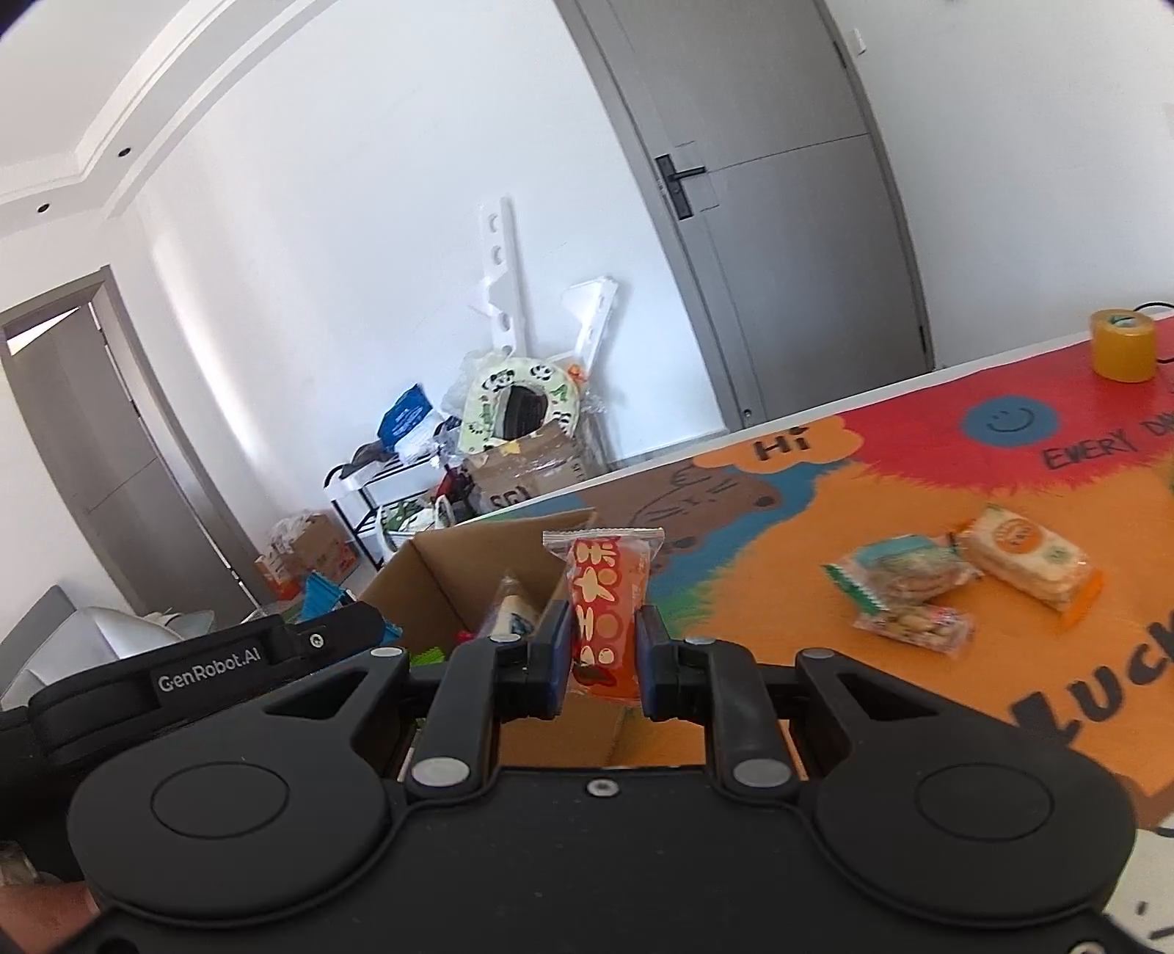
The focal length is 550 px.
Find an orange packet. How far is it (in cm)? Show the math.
Location: (607, 609)
Opposite edges: (603, 529), (603, 697)
Apparent span = 697 - 529 = 168 px
True span ~ 4.2 cm
Distance = focal length * true span / apparent span = 550 * 4.2 / 168 = 13.8 cm
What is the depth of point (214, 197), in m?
1.674
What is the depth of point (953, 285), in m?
1.345
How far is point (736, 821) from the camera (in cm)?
4.9
